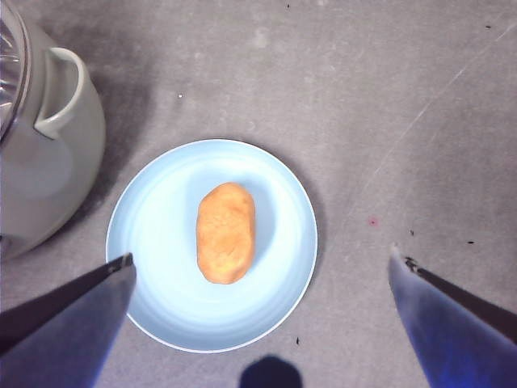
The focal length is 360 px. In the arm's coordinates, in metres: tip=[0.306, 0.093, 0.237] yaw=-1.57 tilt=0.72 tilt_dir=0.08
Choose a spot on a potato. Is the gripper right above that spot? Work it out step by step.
Potato: pixel (224, 229)
Where the gripper would land: (279, 300)
Error right in the image ≈ -0.045 m
Error up in the image ≈ 0.055 m
Image right, in the arm's axes = (cos(yaw), sin(yaw)) = (cos(-1.57), sin(-1.57)) = (0.001, -1.000)
Image up, in the arm's axes = (-sin(yaw), cos(yaw)) = (1.000, 0.001)
Move = error right * image right + error up * image up = -0.045 * (0.001, -1.000) + 0.055 * (1.000, 0.001) = (0.055, 0.045) m
New position = tip + move = (0.306, 0.093) + (0.055, 0.045) = (0.361, 0.138) m
Length of the move = sqrt(0.055^2 + 0.045^2) = 0.071 m
Lined up (within 0.02 m)? 0.071 >= 0.02, so no
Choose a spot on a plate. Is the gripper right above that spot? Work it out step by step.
Plate: pixel (189, 313)
Where the gripper would land: (279, 300)
Error right in the image ≈ -0.085 m
Error up in the image ≈ -0.011 m
Image right, in the arm's axes = (cos(yaw), sin(yaw)) = (cos(-1.57), sin(-1.57)) = (0.001, -1.000)
Image up, in the arm's axes = (-sin(yaw), cos(yaw)) = (1.000, 0.001)
Move = error right * image right + error up * image up = -0.085 * (0.001, -1.000) + (-0.011) * (1.000, 0.001) = (-0.011, 0.085) m
New position = tip + move = (0.306, 0.093) + (-0.011, 0.085) = (0.295, 0.178) m
Length of the move = sqrt((-0.011)^2 + 0.085^2) = 0.086 m
Lined up (within 0.02 m)? 0.086 >= 0.02, so no
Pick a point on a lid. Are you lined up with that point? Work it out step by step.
Lid: pixel (13, 42)
Where the gripper would land: (279, 300)
Error right in the image ≈ -0.215 m
Error up in the image ≈ 0.196 m
Image right, in the arm's axes = (cos(yaw), sin(yaw)) = (cos(-1.57), sin(-1.57)) = (0.001, -1.000)
Image up, in the arm's axes = (-sin(yaw), cos(yaw)) = (1.000, 0.001)
Move = error right * image right + error up * image up = -0.215 * (0.001, -1.000) + 0.196 * (1.000, 0.001) = (0.196, 0.215) m
New position = tip + move = (0.306, 0.093) + (0.196, 0.215) = (0.502, 0.308) m
Length of the move = sqrt(0.196^2 + 0.215^2) = 0.291 m
Lined up (within 0.02 m)? 0.291 >= 0.02, so no
